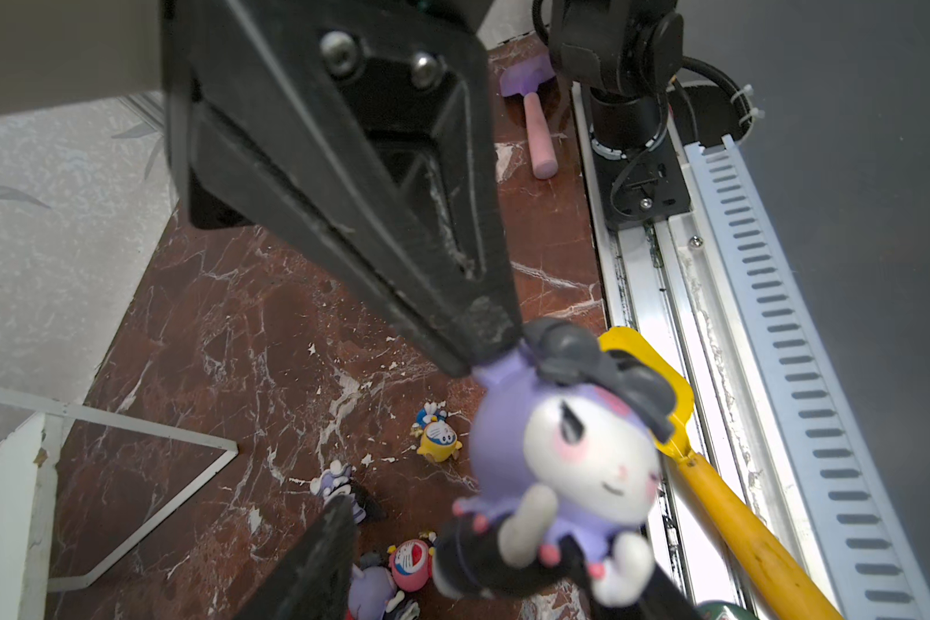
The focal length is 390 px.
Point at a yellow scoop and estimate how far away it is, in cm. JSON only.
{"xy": [802, 607], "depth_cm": 19.1}
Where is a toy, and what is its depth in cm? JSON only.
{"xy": [440, 443], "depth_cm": 30.4}
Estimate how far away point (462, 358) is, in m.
0.078
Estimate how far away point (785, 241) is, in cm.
29.7
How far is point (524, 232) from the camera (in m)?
0.395
